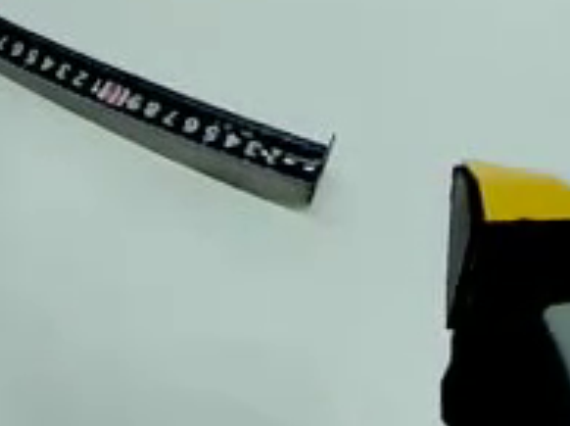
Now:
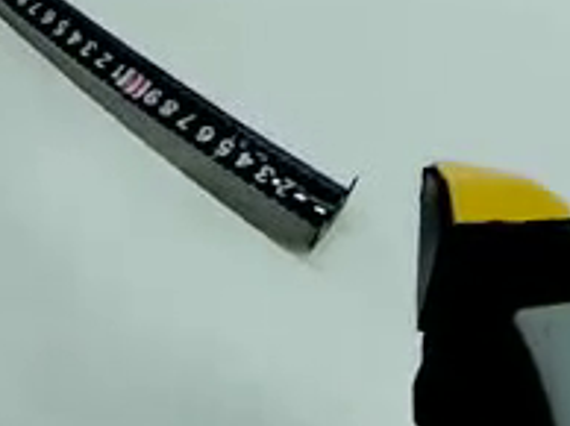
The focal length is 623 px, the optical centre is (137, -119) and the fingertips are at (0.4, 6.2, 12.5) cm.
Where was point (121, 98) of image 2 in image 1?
[106, 108]
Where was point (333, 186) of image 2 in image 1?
[314, 145]
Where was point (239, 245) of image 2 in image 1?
[243, 213]
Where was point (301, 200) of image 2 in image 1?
[291, 164]
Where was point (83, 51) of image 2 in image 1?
[59, 74]
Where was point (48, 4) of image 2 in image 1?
[14, 37]
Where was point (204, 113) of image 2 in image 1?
[185, 107]
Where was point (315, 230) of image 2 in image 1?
[310, 186]
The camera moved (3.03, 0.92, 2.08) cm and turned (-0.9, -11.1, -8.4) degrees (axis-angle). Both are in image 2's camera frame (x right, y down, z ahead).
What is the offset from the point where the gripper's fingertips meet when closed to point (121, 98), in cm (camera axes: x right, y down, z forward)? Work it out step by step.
Same point in image 1: (106, 108)
Lens distortion: small
Corrected for the turn = (106, 108) rotated by (0.9, 11.1, 8.4) degrees = (194, 100)
Parallax in x = 194 - 121 = 73 px
Pixels from centre = 194 - 137 = 57 px
Depth = (focal length · move right - pixels from centre · move ahead) / parallax = (623 · 3.03 - 57 · 2.08) / 73 = (1887.69 - 118.56) / 73 = 1769.13 / 73 = 24.2 cm
Right of the camera ≈ -0.6 cm
Down from the camera ≈ 8.8 cm
From the fingertips = (right, down, depth) - fingertips = (-0.6, 8.8, 24.2) - (0.4, 6.2, 12.5) = (-1.0, 2.6, 11.7) cm
Would closing now pinch that exact spot? no
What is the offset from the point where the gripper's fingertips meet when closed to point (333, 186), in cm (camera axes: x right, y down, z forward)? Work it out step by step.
Same point in image 1: (314, 145)
Lens distortion: too large to triangulate
Estimated depth ≈ 19.9 cm
Right of the camera ≈ 7.1 cm
Down from the camera ≈ 11.1 cm
From the fingertips = (right, down, depth) - fingertips = (7.1, 11.1, 19.9) - (0.4, 6.2, 12.5) = (6.7, 4.9, 7.4) cm
Would closing now pinch that exact spot? no
